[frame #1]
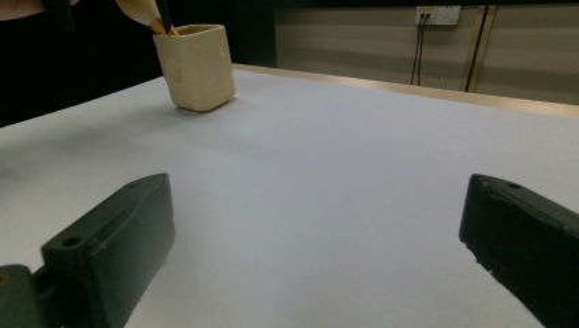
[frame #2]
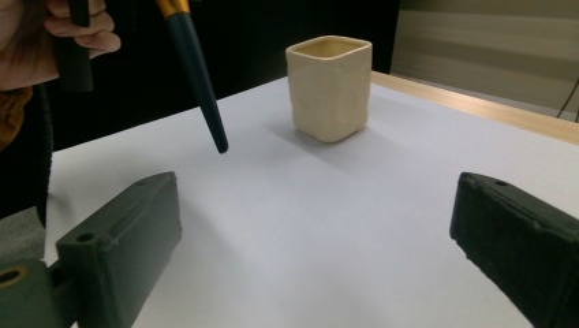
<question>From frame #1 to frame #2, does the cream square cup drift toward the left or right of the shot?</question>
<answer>right</answer>
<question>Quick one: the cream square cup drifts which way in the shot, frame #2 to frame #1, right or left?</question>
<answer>left</answer>
